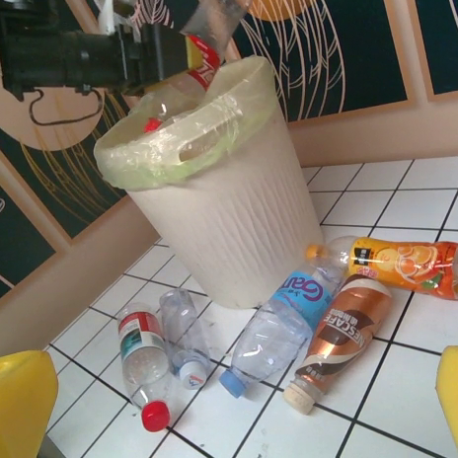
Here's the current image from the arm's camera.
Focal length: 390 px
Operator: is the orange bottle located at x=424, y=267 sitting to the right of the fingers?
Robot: yes
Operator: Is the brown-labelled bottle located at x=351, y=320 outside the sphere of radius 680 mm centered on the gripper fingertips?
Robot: no
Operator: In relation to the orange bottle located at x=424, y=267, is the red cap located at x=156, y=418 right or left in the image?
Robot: left
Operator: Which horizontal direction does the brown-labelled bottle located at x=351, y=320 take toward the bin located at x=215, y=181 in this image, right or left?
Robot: left
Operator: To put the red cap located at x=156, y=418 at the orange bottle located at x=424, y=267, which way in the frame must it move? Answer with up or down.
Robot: up
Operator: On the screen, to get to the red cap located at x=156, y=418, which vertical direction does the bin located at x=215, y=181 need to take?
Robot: down
